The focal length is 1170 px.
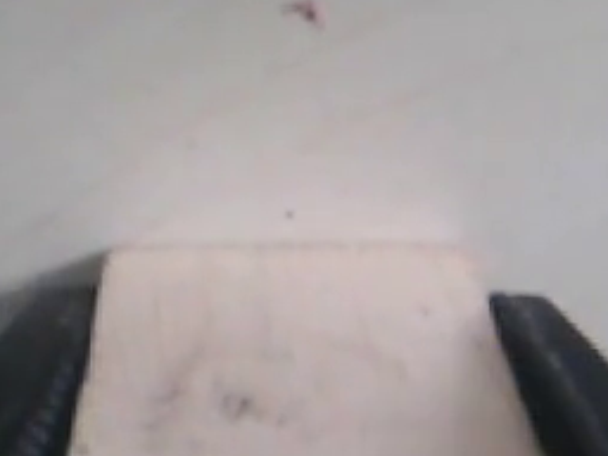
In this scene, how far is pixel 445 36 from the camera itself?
0.114 meters

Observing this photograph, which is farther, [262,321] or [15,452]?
[262,321]

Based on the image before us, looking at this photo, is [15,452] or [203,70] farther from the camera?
[203,70]

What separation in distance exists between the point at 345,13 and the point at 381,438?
0.133 feet

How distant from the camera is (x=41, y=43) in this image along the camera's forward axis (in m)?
0.111

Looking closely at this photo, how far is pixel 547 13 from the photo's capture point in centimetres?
11.3

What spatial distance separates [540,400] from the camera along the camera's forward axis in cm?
9.7

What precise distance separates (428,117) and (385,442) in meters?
0.037

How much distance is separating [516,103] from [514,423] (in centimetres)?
3.7

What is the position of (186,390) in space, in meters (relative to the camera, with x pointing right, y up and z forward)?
(-0.010, -0.013, 0.099)

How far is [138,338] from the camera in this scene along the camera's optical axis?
0.105 m

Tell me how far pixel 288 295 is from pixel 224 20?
2.7 cm

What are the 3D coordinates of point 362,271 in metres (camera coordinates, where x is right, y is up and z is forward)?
(0.006, -0.004, 0.119)

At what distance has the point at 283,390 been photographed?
0.099m

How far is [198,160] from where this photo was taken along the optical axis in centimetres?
11.8

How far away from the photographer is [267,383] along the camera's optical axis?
0.329ft

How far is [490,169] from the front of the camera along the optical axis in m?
0.122

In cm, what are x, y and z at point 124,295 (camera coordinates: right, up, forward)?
(-1.7, -0.6, 11.3)

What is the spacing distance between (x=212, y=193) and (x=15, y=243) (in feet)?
0.069

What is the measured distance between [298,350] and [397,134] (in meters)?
0.026
